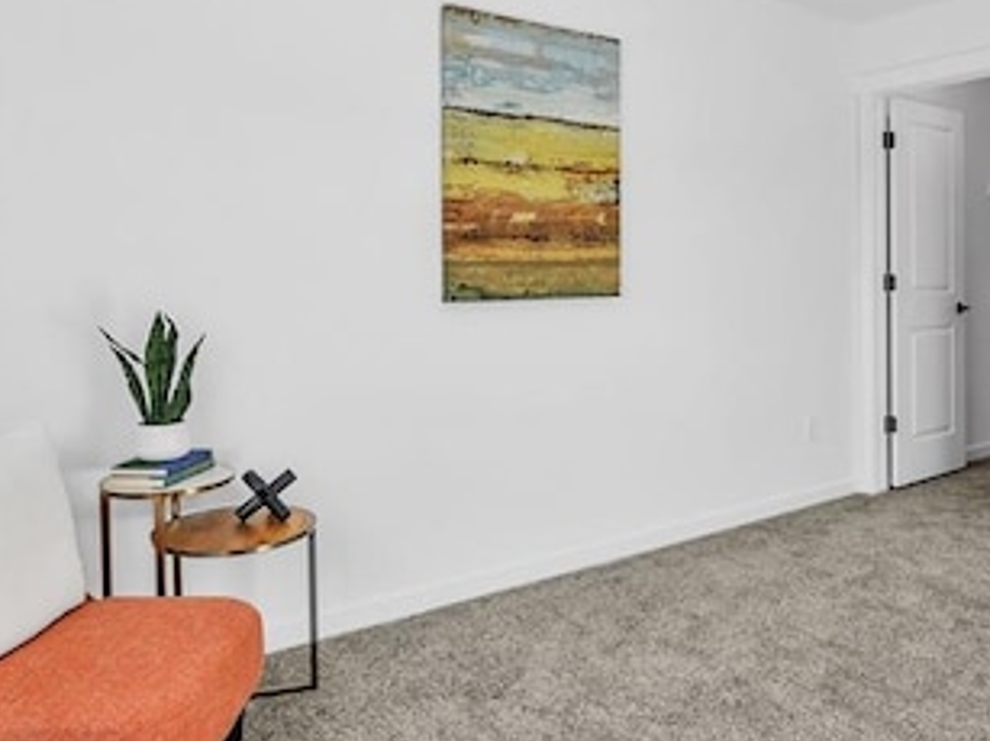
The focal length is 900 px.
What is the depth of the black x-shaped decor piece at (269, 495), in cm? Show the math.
Edge pixels: (240, 478), (297, 478)
Actual size ≈ 14.4 cm
Apparent size = 297 - 240 = 57 px
Distance from the camera = focal length × actual size / apparent size = 900 × 14.4 / 57 = 227.4 cm
